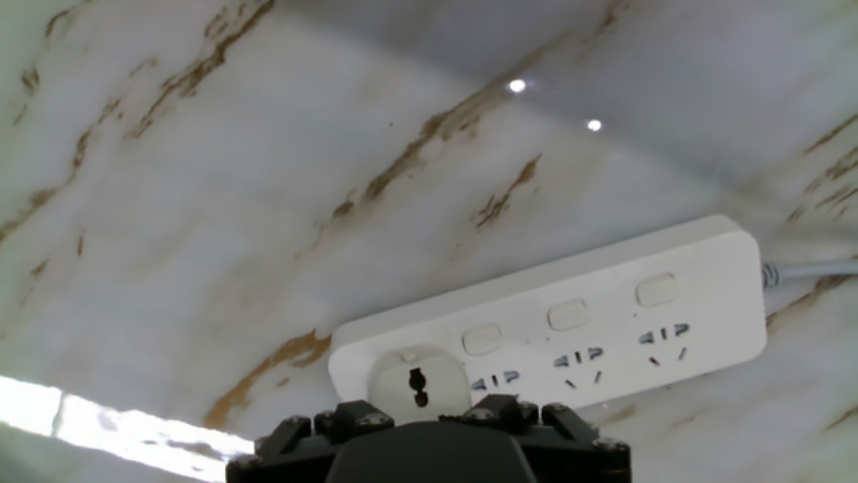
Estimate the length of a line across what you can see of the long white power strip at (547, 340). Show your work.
Physical span ≈ 20.7 cm
Endpoints: (345, 399), (761, 279)
Apparent span = √((761 - 345)² + (399 - 279)²) = 433 px
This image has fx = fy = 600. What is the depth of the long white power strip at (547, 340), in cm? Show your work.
Depth = focal length · physical span / apparent span = 600 · 20.7 / 433 = 28.7 cm
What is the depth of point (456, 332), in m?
0.29
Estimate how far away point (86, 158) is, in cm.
27.5
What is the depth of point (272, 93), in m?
0.27
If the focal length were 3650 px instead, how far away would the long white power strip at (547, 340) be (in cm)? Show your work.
Depth = focal length · physical span / apparent span = 3650 · 20.7 / 433 = 174.5 cm
